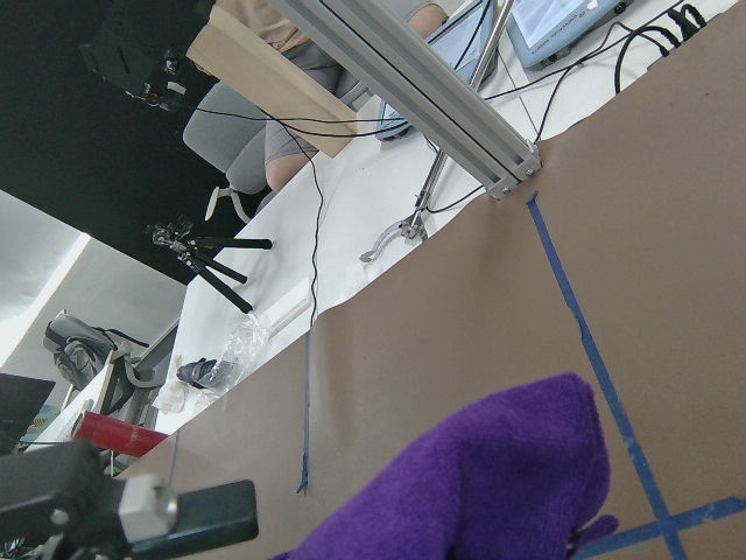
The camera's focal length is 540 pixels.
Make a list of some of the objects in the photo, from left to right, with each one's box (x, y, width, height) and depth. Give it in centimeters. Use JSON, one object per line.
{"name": "red cylinder", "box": [75, 412, 93, 45], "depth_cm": 117.0}
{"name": "black mini tripod", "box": [150, 216, 123, 98], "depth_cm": 126.2}
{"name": "wooden board", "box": [186, 6, 171, 152], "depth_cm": 110.0}
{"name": "clear plastic bag", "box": [200, 314, 69, 82], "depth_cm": 118.4}
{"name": "aluminum extrusion beam", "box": [269, 0, 272, 197], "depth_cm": 47.8}
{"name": "metal clamp", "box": [360, 0, 154, 262], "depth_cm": 91.5}
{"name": "blue and white device", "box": [376, 0, 119, 141], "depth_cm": 102.5}
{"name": "blue and white device", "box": [507, 0, 127, 70], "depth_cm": 84.9}

